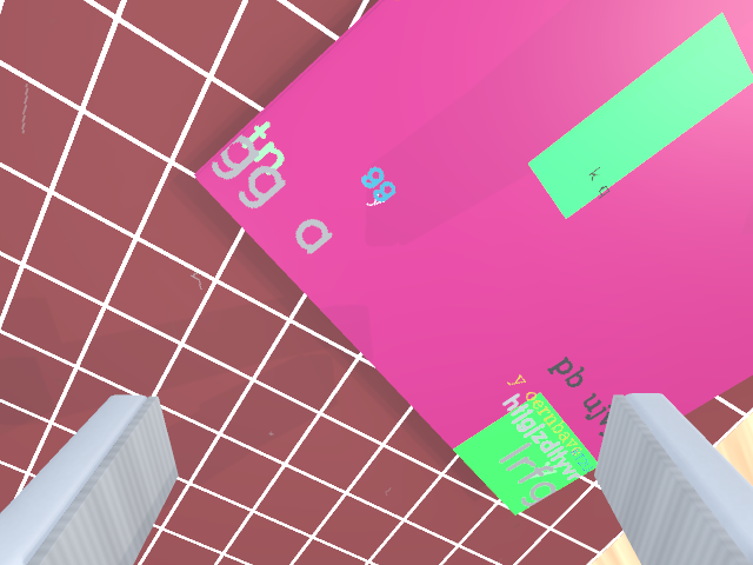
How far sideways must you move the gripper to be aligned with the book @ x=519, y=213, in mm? Something like 39 millimeters right.
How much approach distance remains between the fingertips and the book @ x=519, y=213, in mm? Close to 62 millimeters.
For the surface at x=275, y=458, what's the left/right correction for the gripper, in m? 0.042 meters left.
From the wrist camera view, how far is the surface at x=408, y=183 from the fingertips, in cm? Distance is 7.2 centimeters.
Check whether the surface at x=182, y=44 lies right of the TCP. no
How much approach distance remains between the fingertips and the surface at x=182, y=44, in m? Approximately 0.077 meters.
